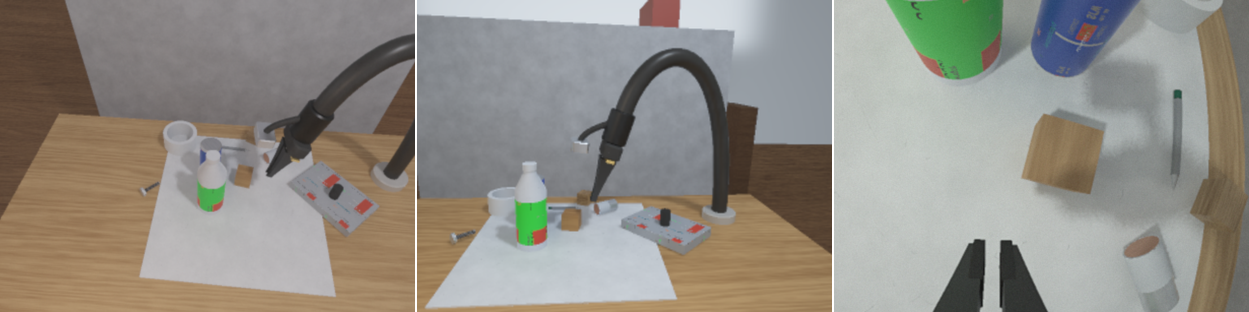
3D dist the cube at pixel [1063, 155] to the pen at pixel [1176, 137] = 5 in.
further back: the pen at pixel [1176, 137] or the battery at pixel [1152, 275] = The pen.
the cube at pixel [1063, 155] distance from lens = 7 in.
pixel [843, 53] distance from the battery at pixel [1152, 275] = 13 in.
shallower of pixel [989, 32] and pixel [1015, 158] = Pixel [989, 32].
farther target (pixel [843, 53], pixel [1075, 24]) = Pixel [843, 53].
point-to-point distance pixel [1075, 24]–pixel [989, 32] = 2 in.
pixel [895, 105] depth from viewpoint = 8 in.
